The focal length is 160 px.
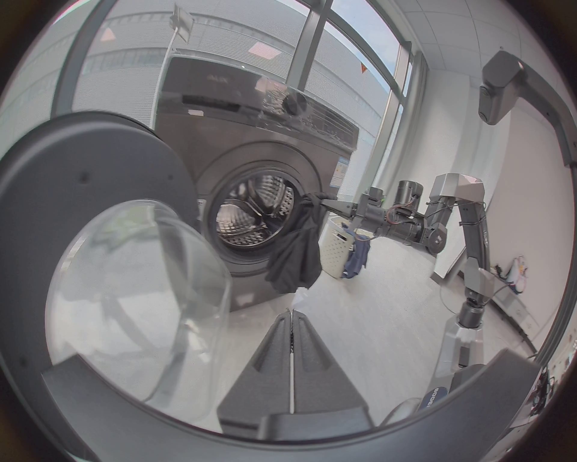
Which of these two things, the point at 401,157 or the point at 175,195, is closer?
the point at 175,195

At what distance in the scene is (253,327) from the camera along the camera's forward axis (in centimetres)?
60.7

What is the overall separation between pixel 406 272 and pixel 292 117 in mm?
1713

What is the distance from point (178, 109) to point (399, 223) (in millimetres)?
486

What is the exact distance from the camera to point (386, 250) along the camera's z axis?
1.68m

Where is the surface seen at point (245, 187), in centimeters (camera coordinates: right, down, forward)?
(-18.9, -19.1, 66.6)

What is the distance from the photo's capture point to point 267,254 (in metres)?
0.56

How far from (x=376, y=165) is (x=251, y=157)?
205.5cm

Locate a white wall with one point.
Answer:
(529, 199)

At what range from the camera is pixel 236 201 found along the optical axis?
680 millimetres

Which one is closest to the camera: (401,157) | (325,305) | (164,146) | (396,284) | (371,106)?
(164,146)

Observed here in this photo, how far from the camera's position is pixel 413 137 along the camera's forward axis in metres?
1.65

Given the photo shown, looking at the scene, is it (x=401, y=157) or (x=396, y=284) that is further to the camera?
(x=401, y=157)

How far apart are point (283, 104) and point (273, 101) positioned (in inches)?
1.03

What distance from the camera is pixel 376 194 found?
0.961ft

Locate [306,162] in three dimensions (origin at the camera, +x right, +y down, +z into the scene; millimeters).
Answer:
(55, -203, 442)

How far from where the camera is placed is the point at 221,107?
24.7 cm

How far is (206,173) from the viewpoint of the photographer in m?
0.31
